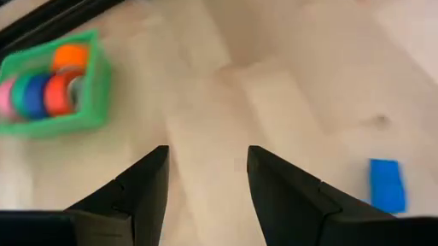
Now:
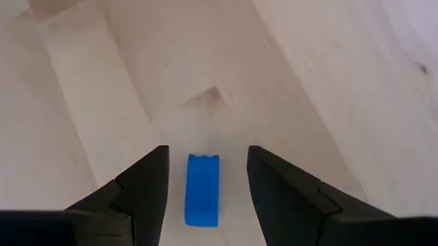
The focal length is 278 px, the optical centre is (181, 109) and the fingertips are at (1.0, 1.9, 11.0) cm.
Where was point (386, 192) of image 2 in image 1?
out of view
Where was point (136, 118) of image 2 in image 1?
[318, 136]
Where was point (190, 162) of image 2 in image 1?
[373, 165]
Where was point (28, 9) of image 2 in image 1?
[230, 63]
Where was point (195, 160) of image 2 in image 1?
[377, 163]
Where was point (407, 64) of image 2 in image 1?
out of view
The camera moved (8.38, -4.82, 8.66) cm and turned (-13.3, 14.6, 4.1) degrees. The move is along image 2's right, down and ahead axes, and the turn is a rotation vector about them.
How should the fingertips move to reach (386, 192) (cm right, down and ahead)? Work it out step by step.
Match in image 1: out of view, so can't triangulate
Depth ~ 15.0 cm
Right of the camera = (x - centre x) * depth / focal length = (386 - 181) * 15.0 / 278 = 11.1 cm
Down from the camera = (y - centre y) * depth / focal length = (192 - 109) * 15.0 / 278 = 4.5 cm
From the fingertips = (right, down, depth) - fingertips = (11.1, 4.5, 15.0) - (1.0, 1.9, 11.0) = (10.1, 2.6, 4.0) cm
Would the fingertips close on that exact spot? no
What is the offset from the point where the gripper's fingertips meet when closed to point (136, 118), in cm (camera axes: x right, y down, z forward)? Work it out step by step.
Match in image 1: (318, 136)
Lens distortion: small
Corrected for the turn = (318, 136) rotated by (13.3, -14.6, -4.1) degrees = (238, 65)
Shift in x = 238 - 136 = 102 px
Pixels from centre = 238 - 181 = 57 px
Depth = (focal length * move right - pixels from centre * move ahead) / shift = (278 * 8.38 - 57 * 8.66) / 102 = (2329.64 - 493.62) / 102 = 1836.02 / 102 = 18.0 cm
Right of the camera = (x - centre x) * depth / focal length = (136 - 181) * 18.0 / 278 = -2.9 cm
Down from the camera = (y - centre y) * depth / focal length = (118 - 109) * 18.0 / 278 = 0.6 cm
From the fingertips = (right, down, depth) - fingertips = (-2.9, 0.6, 18.0) - (1.0, 1.9, 11.0) = (-3.9, -1.3, 7.0) cm
Would the fingertips close on that exact spot? no
